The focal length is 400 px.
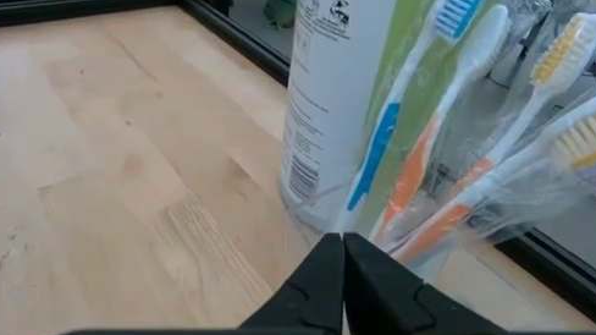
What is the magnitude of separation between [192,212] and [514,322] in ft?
0.756

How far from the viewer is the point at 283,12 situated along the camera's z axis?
9.356 feet

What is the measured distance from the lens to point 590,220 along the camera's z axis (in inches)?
63.20

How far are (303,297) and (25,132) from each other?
14.16 inches

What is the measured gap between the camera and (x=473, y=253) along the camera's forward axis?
0.939 feet

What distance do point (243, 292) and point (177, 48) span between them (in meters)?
0.348

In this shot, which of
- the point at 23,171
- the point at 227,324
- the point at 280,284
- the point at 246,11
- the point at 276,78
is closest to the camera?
the point at 227,324

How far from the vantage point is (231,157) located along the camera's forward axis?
1.118 ft

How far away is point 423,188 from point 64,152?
0.286 metres

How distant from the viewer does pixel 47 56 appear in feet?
1.432

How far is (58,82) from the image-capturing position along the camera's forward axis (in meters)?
0.401

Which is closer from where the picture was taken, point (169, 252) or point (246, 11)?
point (169, 252)

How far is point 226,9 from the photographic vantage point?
2.058 feet

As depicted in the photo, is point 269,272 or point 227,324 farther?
point 269,272

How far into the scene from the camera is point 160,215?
0.283m

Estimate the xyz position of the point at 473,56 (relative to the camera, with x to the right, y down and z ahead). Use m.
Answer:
(0.078, -0.049, 0.176)

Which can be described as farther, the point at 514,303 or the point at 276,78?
the point at 276,78

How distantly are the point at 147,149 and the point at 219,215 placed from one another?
0.098 m

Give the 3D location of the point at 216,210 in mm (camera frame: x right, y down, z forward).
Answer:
(-60, 32, 293)

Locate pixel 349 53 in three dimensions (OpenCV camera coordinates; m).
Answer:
(0.026, -0.057, 0.198)

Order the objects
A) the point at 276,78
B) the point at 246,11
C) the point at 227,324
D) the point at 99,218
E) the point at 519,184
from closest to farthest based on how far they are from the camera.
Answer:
the point at 519,184 < the point at 227,324 < the point at 99,218 < the point at 276,78 < the point at 246,11

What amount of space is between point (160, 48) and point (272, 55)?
138 millimetres

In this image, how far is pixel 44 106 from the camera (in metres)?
0.366
